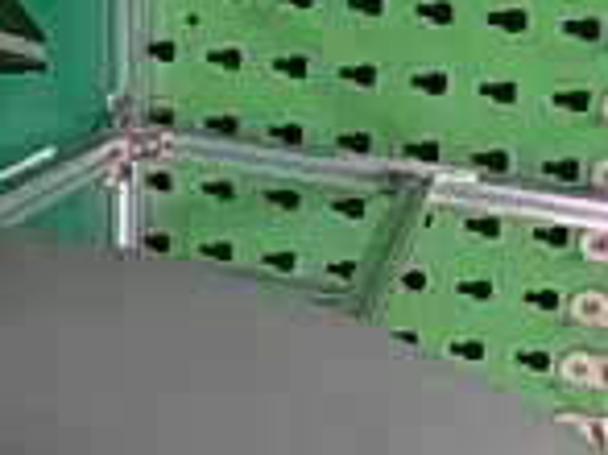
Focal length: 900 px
Given the point at (510, 241) and the point at (6, 192), return the one closer to the camera. The point at (6, 192).
The silver metal stand seen at (576, 208) is how far from the camera? 23.5 inches.
I'd like to know the distance between the silver metal stand seen at (576, 208) and the point at (6, 192). 14.2 inches.
